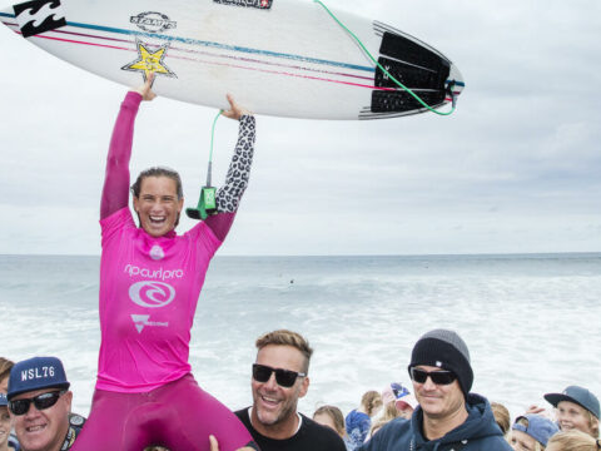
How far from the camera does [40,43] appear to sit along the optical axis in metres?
3.66

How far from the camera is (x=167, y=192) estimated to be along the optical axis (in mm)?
2432

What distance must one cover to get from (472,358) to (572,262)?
66.7m

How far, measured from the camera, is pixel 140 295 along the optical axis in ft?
7.36

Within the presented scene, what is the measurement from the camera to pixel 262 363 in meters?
2.25

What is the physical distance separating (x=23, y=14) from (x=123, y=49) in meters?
0.80

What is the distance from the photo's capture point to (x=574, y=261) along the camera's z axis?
7624 centimetres

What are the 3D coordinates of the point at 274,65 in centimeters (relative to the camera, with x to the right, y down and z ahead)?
(-21, -128, 389)

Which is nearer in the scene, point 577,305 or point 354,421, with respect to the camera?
point 354,421

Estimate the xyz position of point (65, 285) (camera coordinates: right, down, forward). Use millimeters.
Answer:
(-16713, 4235, 33741)

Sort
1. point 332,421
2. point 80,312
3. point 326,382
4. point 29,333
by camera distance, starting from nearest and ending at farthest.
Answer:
point 332,421 < point 326,382 < point 29,333 < point 80,312

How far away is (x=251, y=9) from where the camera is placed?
3790 millimetres

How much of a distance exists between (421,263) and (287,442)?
262 feet

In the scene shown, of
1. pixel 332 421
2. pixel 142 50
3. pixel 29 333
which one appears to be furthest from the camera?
pixel 29 333

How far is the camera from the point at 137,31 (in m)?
3.70

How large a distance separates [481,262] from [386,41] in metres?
79.6

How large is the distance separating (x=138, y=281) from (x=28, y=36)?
8.50ft

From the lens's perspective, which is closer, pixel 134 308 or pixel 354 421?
pixel 134 308

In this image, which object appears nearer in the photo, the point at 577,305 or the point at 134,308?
the point at 134,308

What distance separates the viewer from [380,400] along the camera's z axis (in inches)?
252

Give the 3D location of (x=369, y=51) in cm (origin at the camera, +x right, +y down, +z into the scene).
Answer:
(58, -146, 417)

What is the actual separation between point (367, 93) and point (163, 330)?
283cm

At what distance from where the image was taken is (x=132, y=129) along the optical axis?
2603 mm
